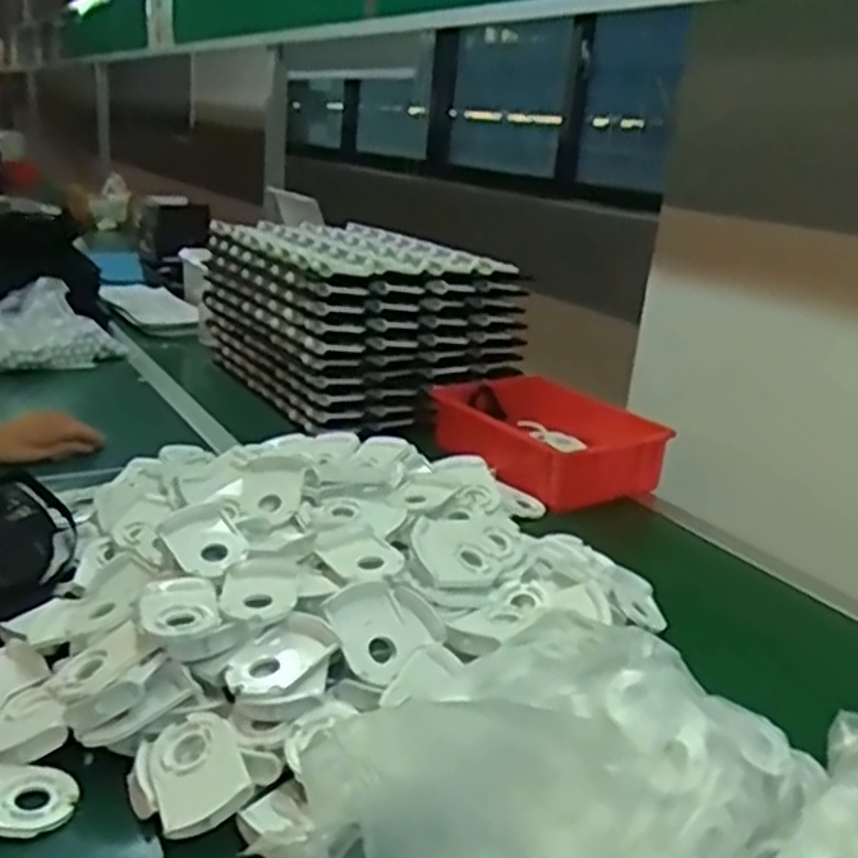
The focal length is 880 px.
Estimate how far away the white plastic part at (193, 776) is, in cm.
56.6
